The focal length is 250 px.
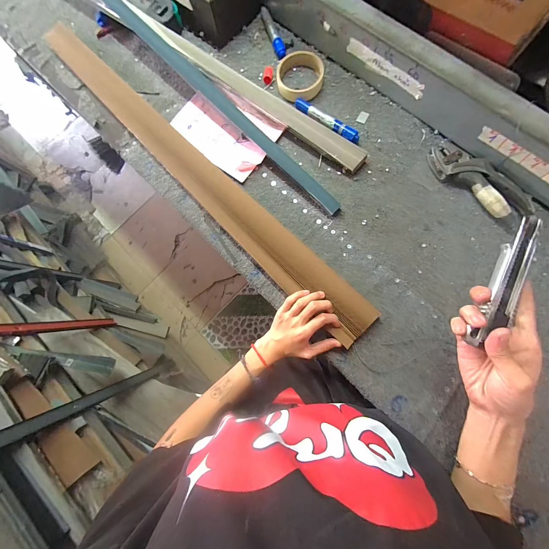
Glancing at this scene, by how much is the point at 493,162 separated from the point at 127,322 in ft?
4.49

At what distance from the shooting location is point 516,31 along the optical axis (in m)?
0.35

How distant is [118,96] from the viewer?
1.547 ft

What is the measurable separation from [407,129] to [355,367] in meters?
0.42

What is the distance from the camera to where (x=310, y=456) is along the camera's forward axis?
24.6 centimetres

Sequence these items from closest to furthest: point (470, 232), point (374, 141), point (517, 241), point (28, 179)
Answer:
point (517, 241)
point (470, 232)
point (374, 141)
point (28, 179)

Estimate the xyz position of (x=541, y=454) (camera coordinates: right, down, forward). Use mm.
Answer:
(379, 256, 351)

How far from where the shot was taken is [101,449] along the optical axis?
53.2 centimetres

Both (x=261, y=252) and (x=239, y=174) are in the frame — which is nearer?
(x=261, y=252)

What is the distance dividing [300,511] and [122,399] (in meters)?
0.77

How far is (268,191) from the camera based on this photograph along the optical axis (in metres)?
0.45

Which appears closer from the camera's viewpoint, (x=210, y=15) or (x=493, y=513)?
(x=493, y=513)

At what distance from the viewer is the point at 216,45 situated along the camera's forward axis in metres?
0.49

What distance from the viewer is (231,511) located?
17.4cm

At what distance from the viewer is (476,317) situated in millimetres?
250

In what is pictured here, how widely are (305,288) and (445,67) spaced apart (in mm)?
381

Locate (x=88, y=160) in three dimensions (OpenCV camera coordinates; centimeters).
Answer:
(-123.2, -75.6, 164.0)

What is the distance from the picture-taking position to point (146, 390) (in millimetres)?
786

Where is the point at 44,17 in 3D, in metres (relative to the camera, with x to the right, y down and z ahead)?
(-0.525, -0.587, 0.565)

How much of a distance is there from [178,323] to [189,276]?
0.27 m

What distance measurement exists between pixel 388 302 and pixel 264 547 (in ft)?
1.09

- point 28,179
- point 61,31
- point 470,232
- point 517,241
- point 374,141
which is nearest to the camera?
point 517,241
